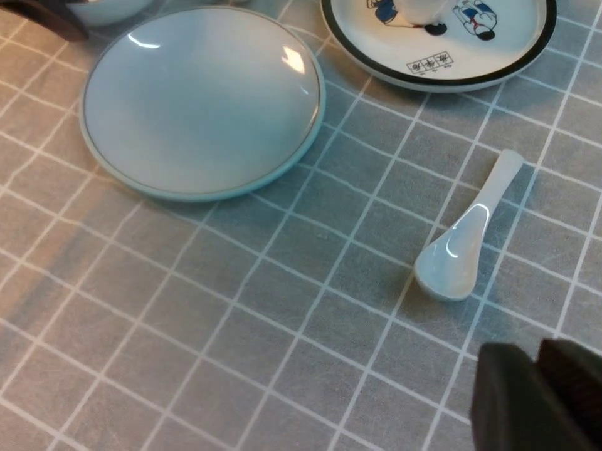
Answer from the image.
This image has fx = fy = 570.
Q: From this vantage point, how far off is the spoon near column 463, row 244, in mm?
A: 377
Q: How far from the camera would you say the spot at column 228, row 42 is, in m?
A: 0.463
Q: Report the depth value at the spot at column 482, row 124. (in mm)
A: 434
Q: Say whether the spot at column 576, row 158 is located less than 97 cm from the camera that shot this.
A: yes
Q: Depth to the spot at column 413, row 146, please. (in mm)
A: 428
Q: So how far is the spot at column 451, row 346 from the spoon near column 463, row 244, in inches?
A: 2.7
